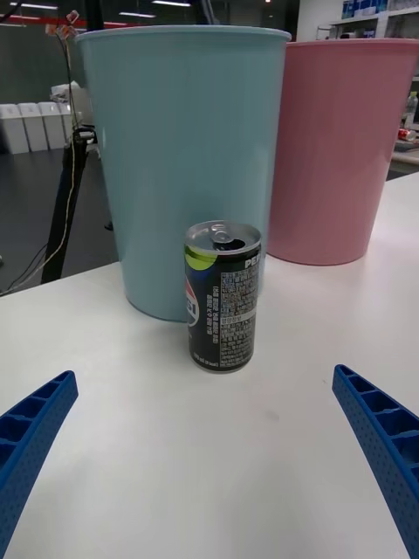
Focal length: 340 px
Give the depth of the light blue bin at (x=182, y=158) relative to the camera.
23.8 cm
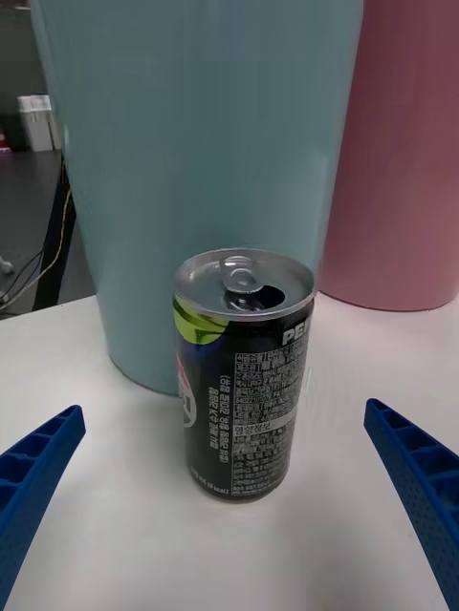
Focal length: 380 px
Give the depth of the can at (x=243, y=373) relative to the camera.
12.8 cm
